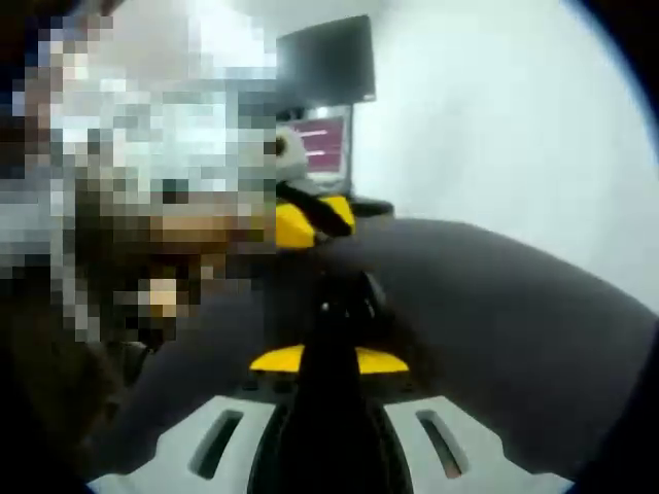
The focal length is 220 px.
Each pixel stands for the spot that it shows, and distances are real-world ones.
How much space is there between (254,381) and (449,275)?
25.0cm

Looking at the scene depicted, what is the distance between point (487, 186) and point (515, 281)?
19.56 inches

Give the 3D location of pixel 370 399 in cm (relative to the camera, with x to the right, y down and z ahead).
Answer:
(1.4, 5.4, 6.2)

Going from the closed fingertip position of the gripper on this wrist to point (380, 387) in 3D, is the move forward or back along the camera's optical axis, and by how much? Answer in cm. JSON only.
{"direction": "back", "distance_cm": 5.9}

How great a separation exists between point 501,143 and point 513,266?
1.445 feet

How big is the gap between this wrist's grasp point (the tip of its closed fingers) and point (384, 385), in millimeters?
59

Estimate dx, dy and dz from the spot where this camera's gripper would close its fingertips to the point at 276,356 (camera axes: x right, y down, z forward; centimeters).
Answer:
(-3.7, -0.3, -3.4)

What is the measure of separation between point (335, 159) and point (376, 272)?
20.49 inches

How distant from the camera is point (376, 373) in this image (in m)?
0.080

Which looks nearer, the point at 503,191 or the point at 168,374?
the point at 168,374

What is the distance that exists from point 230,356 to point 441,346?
142 mm

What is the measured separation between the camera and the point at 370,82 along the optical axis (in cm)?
49.5

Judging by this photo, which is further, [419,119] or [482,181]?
[419,119]

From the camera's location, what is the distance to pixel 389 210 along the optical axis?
4.090 ft

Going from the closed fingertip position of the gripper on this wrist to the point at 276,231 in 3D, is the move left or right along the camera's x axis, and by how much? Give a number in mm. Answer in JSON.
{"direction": "left", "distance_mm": 49}

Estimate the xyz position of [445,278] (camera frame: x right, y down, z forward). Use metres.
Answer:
(0.140, 0.037, 0.237)

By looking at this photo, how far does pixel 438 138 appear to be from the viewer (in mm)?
731

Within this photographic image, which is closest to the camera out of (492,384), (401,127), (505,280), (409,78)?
(492,384)

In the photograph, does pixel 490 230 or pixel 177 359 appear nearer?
pixel 177 359

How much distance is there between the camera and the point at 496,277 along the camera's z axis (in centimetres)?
23.1

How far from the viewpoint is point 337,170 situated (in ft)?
2.197

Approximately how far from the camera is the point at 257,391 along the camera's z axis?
0.066m

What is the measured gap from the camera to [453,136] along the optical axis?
0.646 meters

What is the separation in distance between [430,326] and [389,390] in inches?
3.94

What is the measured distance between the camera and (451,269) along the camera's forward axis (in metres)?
0.266

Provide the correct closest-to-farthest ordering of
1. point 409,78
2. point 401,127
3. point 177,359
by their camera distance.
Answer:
point 177,359 → point 409,78 → point 401,127

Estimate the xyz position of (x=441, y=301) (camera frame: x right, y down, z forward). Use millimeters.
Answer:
(107, 51, 186)
